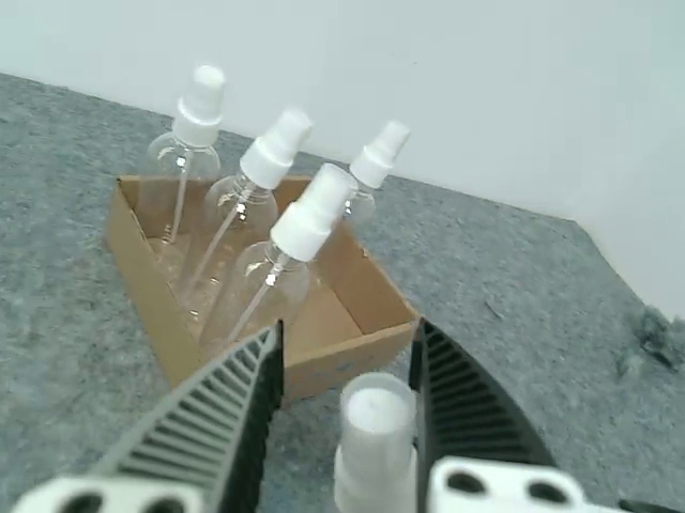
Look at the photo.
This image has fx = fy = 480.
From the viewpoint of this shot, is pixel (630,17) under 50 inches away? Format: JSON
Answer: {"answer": true}
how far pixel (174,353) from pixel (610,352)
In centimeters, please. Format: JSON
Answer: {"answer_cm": 48.8}
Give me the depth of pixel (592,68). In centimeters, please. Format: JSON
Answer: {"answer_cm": 61.5}
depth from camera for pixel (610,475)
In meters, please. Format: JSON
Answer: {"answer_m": 0.430}
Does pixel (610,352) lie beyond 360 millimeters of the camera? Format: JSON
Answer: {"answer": true}
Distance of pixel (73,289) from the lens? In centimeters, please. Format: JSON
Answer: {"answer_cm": 33.5}
